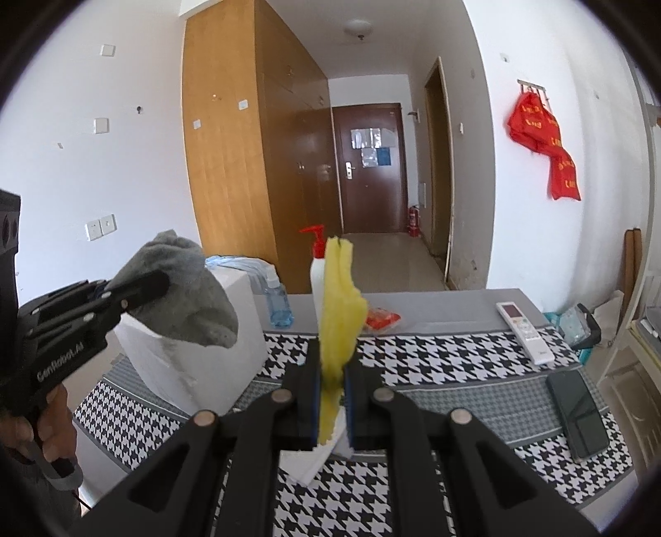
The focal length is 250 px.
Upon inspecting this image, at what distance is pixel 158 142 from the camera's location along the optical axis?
1.088 m

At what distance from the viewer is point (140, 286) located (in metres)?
0.128

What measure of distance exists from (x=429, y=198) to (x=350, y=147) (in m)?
1.512

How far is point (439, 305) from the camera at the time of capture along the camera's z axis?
0.513 metres

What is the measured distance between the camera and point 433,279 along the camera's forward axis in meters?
2.275

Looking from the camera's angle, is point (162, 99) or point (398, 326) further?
point (162, 99)

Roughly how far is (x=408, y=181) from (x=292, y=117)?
7.562ft

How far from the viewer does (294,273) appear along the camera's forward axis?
1876 millimetres

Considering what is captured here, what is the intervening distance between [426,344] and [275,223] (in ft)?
4.292

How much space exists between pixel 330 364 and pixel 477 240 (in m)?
1.603

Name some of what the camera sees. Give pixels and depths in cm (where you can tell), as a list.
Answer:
- white remote [524,331]: 35.2 cm
- blue bottle [279,305]: 48.6 cm
- yellow sponge cloth [338,305]: 9.4 cm
- black-and-white houndstooth cloth [433,359]: 36.9 cm
- dark phone [578,413]
- white pump bottle [317,268]

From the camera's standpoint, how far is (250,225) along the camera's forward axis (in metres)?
1.505

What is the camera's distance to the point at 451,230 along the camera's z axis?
193.8 centimetres

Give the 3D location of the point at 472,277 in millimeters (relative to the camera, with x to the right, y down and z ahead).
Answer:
(951, -25, 1512)

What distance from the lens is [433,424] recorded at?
2.65 inches

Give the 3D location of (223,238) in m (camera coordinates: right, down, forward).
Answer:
(-0.725, -0.289, 1.582)

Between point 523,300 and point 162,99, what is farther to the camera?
point 162,99

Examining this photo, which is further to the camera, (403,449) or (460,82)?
(460,82)
